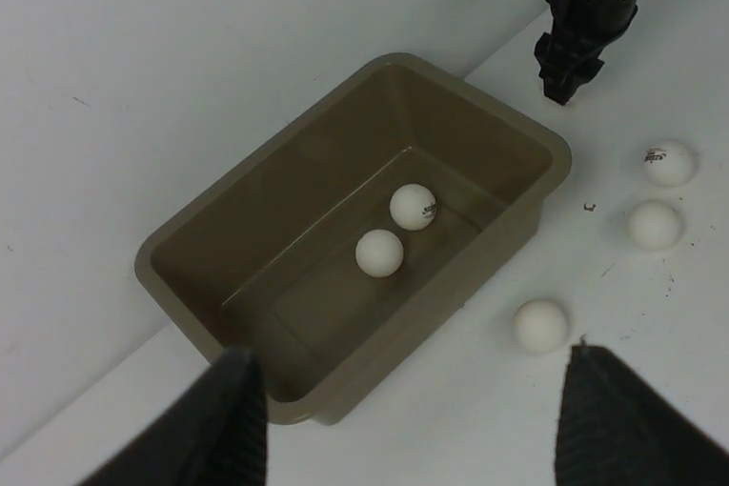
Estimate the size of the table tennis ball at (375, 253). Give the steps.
True size ≈ 3.9 cm
Opposite edges: (355, 253), (403, 253)
Apparent size = 403 − 355 = 48 px
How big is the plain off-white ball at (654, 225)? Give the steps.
True size ≈ 3.9 cm
Opposite edges: (636, 207), (673, 244)
Apparent size = √((673 − 636)² + (244 − 207)²) = 52 px
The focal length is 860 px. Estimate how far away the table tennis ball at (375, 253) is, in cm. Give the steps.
Depth = focal length × true size ÷ apparent size = 860 × 3.9 ÷ 48 = 69.9 cm
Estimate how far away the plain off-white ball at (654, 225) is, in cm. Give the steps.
Depth = focal length × true size ÷ apparent size = 860 × 3.9 ÷ 52 = 64.5 cm
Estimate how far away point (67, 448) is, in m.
0.69
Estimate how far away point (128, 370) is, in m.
0.73
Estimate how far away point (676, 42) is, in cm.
81.9
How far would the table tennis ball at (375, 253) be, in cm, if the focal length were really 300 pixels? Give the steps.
Depth = focal length × true size ÷ apparent size = 300 × 3.9 ÷ 48 = 24.4 cm
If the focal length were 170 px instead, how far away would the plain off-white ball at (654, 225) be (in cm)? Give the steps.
Depth = focal length × true size ÷ apparent size = 170 × 3.9 ÷ 52 = 12.8 cm
